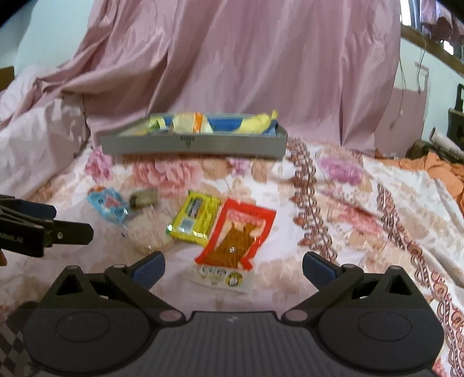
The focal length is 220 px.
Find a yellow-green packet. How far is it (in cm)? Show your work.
Location: (196, 217)
Endpoints: (178, 211), (213, 224)
Size in the image = √((213 − 178)² + (224 − 211)²) = 37 px
Actual size ≈ 5.2 cm
Distance = focal length × actual size ÷ size in the image = 220 × 5.2 ÷ 37 = 30.9 cm
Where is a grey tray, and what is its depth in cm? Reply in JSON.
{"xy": [191, 145], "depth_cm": 34.8}
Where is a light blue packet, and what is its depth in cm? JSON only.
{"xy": [109, 204], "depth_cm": 31.1}
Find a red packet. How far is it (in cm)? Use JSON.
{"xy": [236, 238], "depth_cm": 28.7}
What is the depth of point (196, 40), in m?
0.520
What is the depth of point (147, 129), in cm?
53.5
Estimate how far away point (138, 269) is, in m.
0.091
